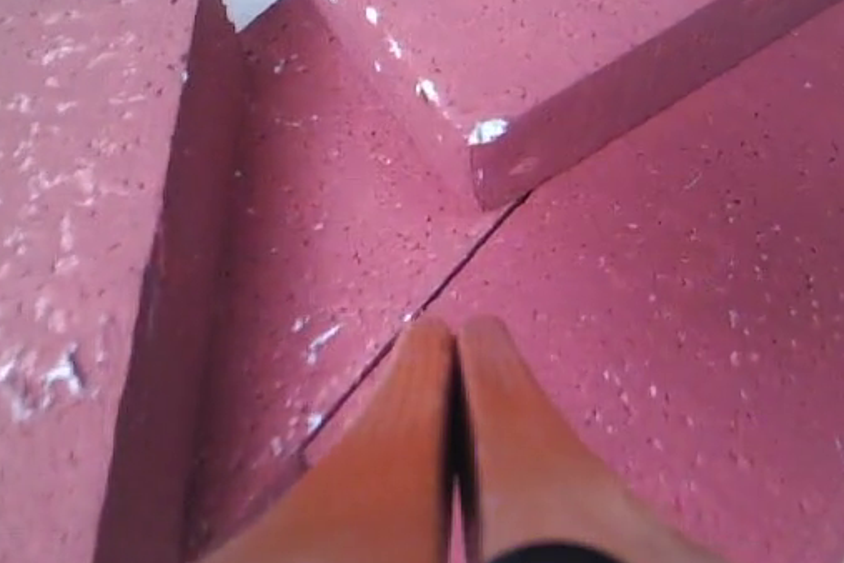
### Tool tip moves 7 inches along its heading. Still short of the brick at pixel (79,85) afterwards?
No.

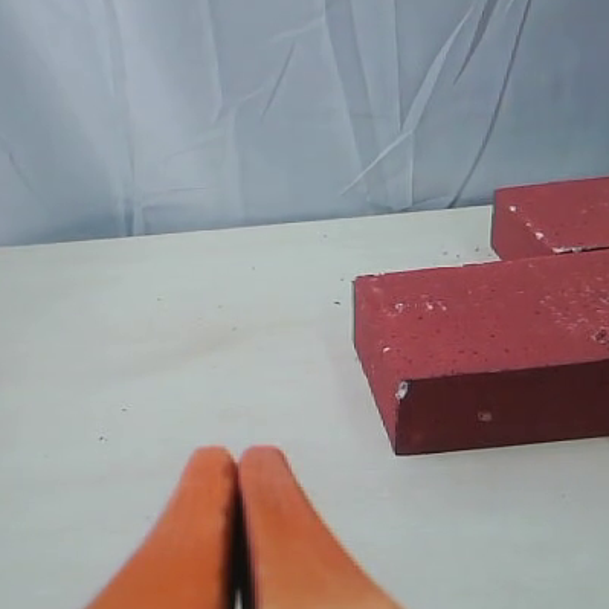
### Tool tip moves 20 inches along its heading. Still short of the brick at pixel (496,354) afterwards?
No.

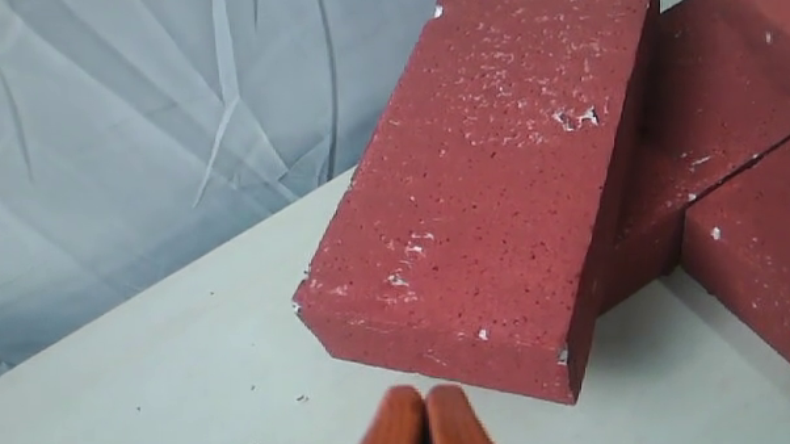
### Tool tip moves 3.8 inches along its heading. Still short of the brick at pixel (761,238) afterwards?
Yes.

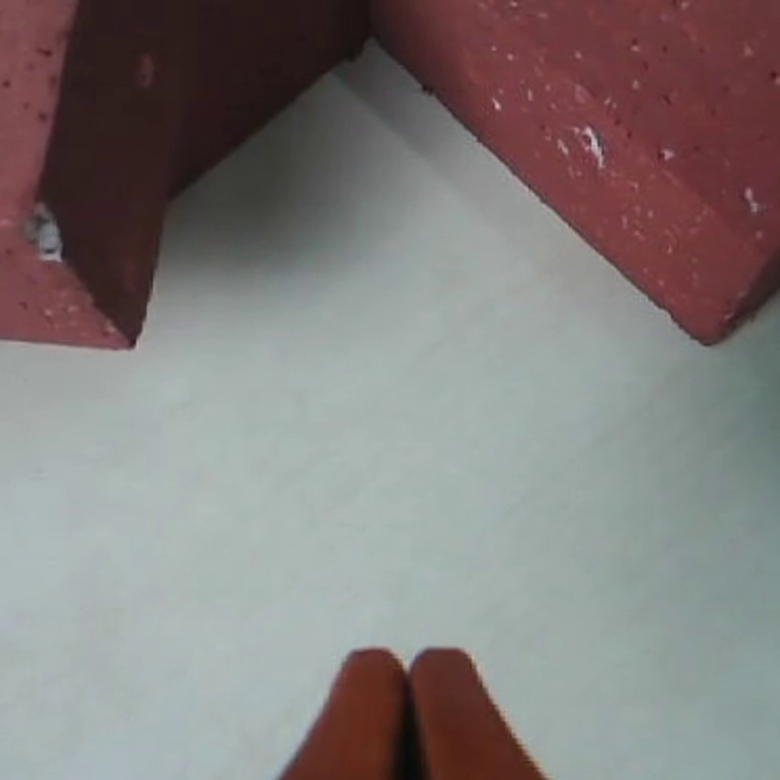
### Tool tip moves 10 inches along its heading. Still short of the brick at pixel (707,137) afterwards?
No.

